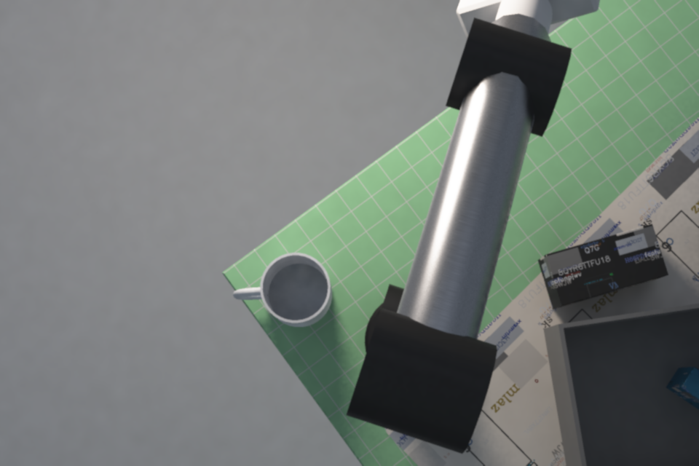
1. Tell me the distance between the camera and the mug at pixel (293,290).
1.63m
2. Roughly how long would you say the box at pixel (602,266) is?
0.14m
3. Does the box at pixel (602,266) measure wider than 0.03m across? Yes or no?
yes
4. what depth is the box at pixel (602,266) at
1.56m
